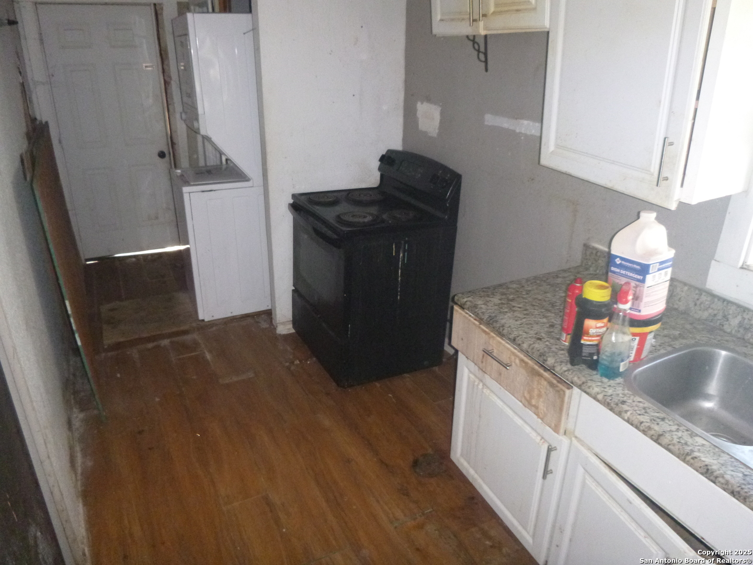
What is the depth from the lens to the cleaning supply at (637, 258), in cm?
152.4
